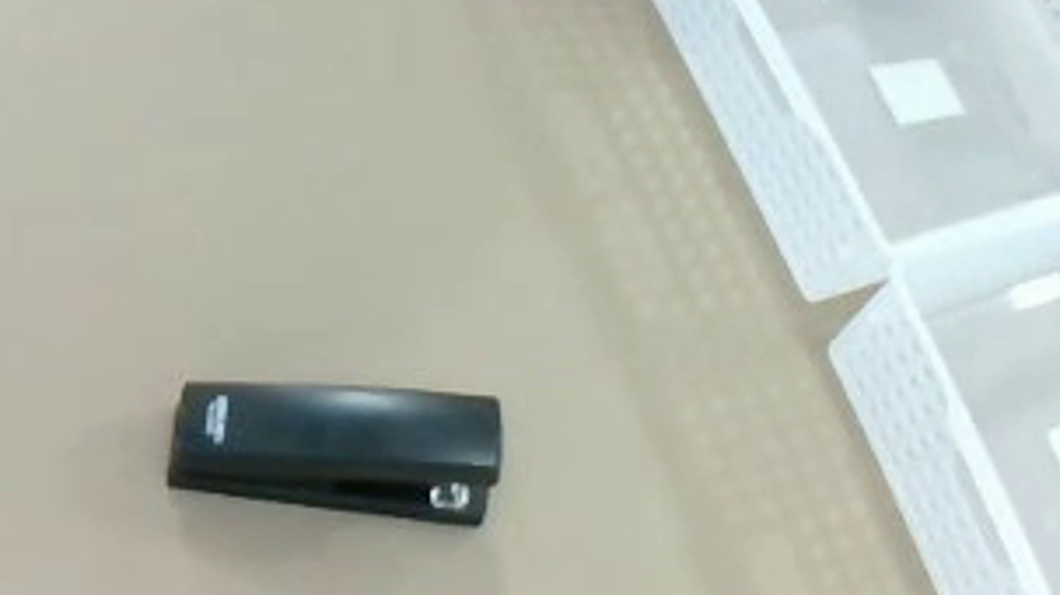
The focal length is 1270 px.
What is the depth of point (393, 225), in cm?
52.3
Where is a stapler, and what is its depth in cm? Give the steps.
Position in the image: (337, 449)
Edges: (174, 430), (501, 464)
Span in pixels = √((501 − 174)² + (464 − 430)²) = 329 px
Physical span ≈ 11.3 cm
Distance = focal length × physical span / span in pixels = 1270 × 11.3 / 329 = 43.6 cm
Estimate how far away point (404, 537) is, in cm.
47.1
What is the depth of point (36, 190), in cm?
49.0
